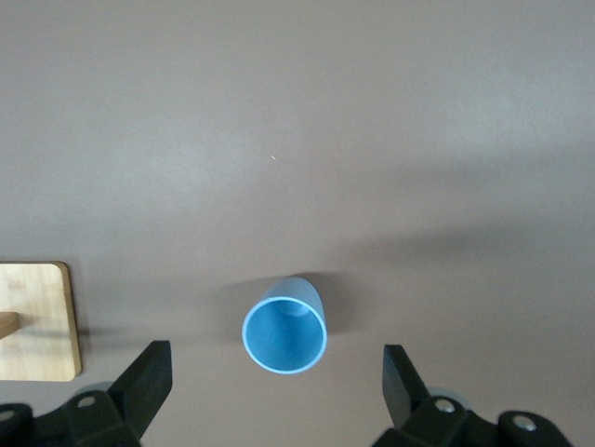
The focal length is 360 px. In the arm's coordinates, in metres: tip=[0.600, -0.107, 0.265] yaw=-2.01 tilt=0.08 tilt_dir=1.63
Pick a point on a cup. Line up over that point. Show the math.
Cup: pixel (284, 330)
Going straight down, the gripper lands at: (307, 251)
Error right in the picture ≈ -0.026 m
Error up in the picture ≈ -0.087 m
Picture right, in the arm's axes = (cos(yaw), sin(yaw)) = (cos(-2.01), sin(-2.01)) = (-0.425, -0.905)
Picture up, in the arm's axes = (-sin(yaw), cos(yaw)) = (0.905, -0.425)
Move = error right × picture right + error up × picture up = -0.026 × (-0.425, -0.905) + (-0.087) × (0.905, -0.425) = (-0.068, 0.061) m
Target = tip + move = (0.600, -0.107) + (-0.068, 0.061) = (0.532, -0.046) m
Distance to move = √((-0.068)² + 0.061²) = 0.091 m
Lined up already (within 0.02 m)? 0.091 ≥ 0.02, so no
